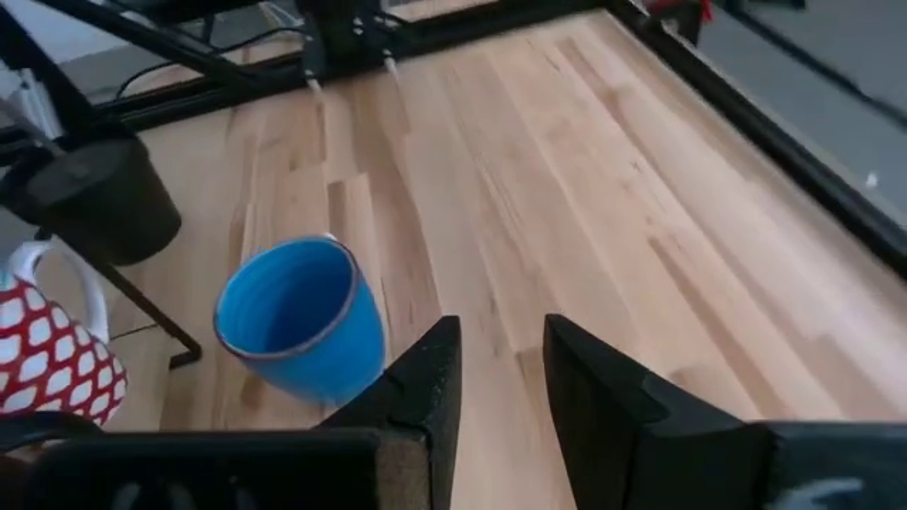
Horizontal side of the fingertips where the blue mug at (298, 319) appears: left
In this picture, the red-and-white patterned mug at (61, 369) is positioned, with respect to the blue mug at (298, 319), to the left.
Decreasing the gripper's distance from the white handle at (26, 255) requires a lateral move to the left.
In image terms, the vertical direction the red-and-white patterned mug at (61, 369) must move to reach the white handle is up.
